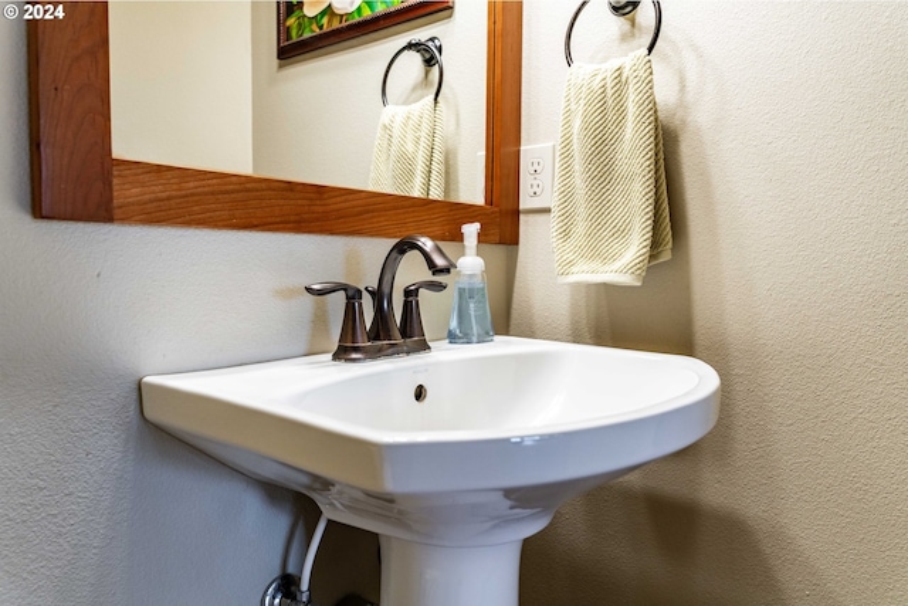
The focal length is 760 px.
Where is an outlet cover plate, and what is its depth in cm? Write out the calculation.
Pixel: (535, 175)
Opposite edges: (535, 209), (539, 144)
Size in the image = sqrt((539 - 535)**2 + (209 - 144)**2) = 65 px
Physical size ~ 11.6 cm
Depth = focal length * physical size / size in the image = 760 * 11.6 / 65 = 135.6 cm
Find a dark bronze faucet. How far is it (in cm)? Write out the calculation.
Pixel: (385, 305)
Opposite edges: (344, 361), (434, 241)
Size in the image = sqrt((434 - 344)**2 + (361 - 241)**2) = 150 px
Physical size ~ 21.1 cm
Depth = focal length * physical size / size in the image = 760 * 21.1 / 150 = 106.9 cm
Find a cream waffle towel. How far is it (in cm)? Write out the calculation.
Pixel: (609, 175)
Opposite edges: (609, 283), (615, 61)
Size in the image = sqrt((615 - 609)**2 + (283 - 61)**2) = 222 px
Physical size ~ 34.6 cm
Depth = focal length * physical size / size in the image = 760 * 34.6 / 222 = 118.5 cm
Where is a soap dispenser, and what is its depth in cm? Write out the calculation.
Pixel: (470, 295)
Opposite edges: (470, 223), (470, 342)
Size in the image = 342 - 223 = 119 px
Physical size ~ 19.0 cm
Depth = focal length * physical size / size in the image = 760 * 19.0 / 119 = 121.3 cm
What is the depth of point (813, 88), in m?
1.066
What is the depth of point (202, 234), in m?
0.964
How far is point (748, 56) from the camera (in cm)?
112.0
